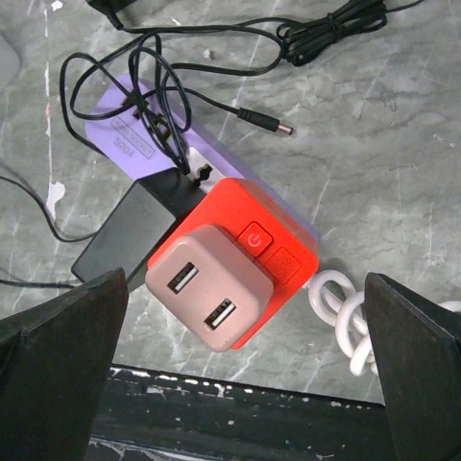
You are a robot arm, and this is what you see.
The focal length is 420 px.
1. If the camera panned left, would the purple strip at pixel column 126, row 139's distance from the centre of the view grow? Answer in JSON.
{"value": "no"}
2. By the rule that equal-sized things look smaller with distance, which of two equal-sized objects at these positions would seem smallest, the purple strip at pixel column 126, row 139 or the beige two-port plug at pixel column 207, row 300? Answer in JSON.
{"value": "the purple strip"}
3. Hooking the black adapter at pixel column 124, row 245 and towing it rightward across the picture would take it which way, away from the centre or toward the centre? Answer in JSON.
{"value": "toward the centre"}
4. If a visual-servo error is the beige two-port plug at pixel column 207, row 300's pixel position minus the purple strip at pixel column 126, row 139's, does the x part of that error point left or right? Answer in JSON.
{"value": "right"}
5. Would a hand coming straight in from the right edge of the frame pass the black adapter at pixel column 124, row 245's horizontal position before reaching the beige two-port plug at pixel column 207, row 300's? Answer in JSON.
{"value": "no"}
6. If a scanner read this picture from top to bottom, which of the purple strip at pixel column 126, row 139 or the red socket at pixel column 275, row 245 would get scanned last? Answer in JSON.
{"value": "the red socket"}
